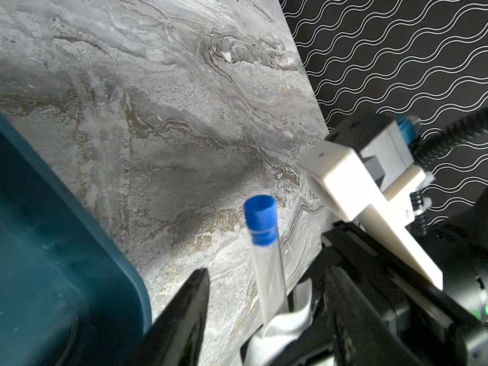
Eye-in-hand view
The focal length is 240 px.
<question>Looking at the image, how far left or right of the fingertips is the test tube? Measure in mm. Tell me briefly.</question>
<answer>Roughly 5 millimeters to the left.</answer>
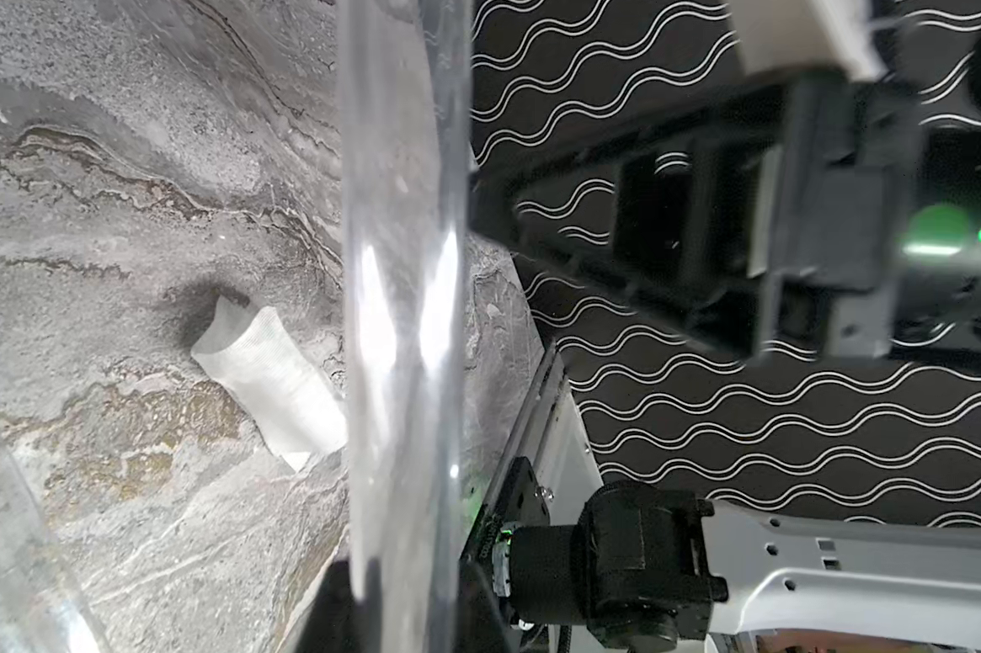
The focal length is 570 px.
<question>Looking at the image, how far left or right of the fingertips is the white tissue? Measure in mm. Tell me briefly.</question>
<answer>Roughly 72 millimeters to the left.</answer>
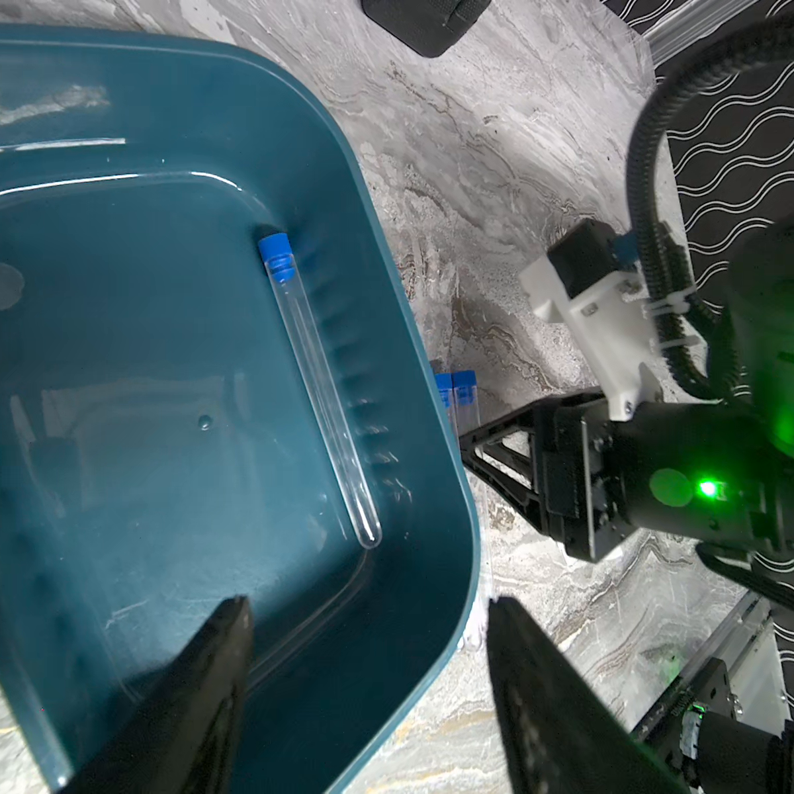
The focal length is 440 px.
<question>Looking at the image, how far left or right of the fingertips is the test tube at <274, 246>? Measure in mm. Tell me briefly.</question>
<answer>Roughly 49 millimeters to the left.</answer>
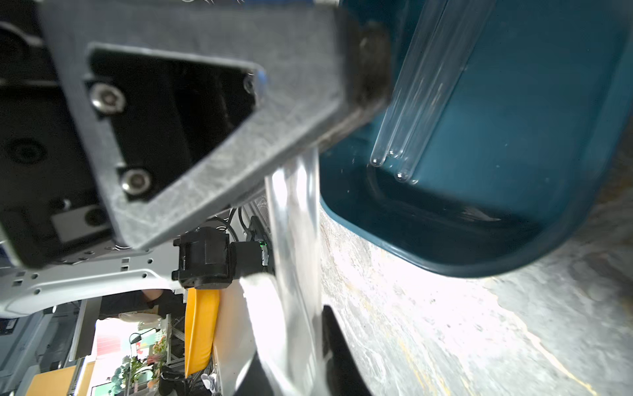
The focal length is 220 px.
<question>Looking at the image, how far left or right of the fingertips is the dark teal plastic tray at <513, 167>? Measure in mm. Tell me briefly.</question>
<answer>Roughly 125 millimeters to the right.</answer>
